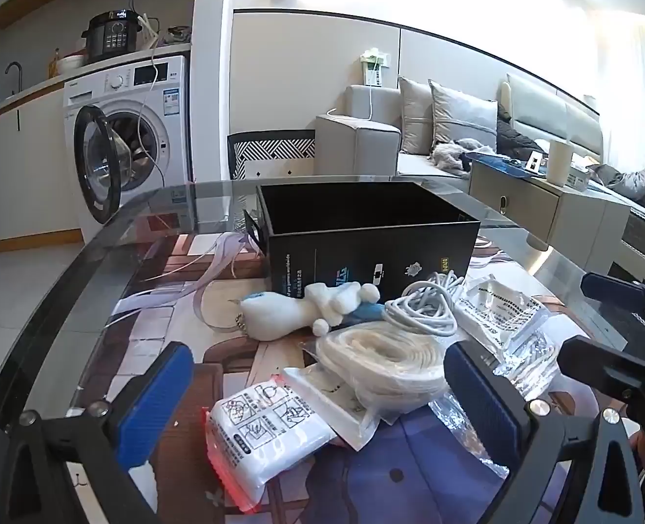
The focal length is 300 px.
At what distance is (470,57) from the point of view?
1.54m

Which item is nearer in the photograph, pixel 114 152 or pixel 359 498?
pixel 359 498

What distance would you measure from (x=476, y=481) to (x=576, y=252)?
3.215ft

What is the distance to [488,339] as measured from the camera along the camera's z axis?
166 mm

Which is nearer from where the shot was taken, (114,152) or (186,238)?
(186,238)

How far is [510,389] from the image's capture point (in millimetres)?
73

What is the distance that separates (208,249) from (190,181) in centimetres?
103.6

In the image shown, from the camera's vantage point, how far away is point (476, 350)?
0.10 meters

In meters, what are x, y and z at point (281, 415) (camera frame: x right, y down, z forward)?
(-0.019, 0.073, 0.129)

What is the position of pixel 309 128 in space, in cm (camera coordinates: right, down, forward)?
(-7.7, -79.4, 166.6)

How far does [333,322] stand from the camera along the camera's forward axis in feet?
0.61

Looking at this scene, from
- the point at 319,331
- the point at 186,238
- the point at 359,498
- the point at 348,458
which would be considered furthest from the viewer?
the point at 186,238

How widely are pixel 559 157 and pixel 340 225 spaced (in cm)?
77.2

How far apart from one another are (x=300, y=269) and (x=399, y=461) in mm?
135

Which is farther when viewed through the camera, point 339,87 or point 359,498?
point 339,87

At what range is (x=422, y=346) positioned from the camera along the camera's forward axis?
6.02 inches

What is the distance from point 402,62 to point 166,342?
1964mm

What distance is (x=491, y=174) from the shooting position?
85.7 cm

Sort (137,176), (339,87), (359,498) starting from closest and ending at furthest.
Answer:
(359,498), (137,176), (339,87)

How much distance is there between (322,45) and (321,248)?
1745mm

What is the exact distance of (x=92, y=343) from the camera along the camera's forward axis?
0.584 feet

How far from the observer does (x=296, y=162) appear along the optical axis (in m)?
1.75

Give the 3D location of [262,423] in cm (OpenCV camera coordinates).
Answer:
(-2.8, 7.5, 12.4)
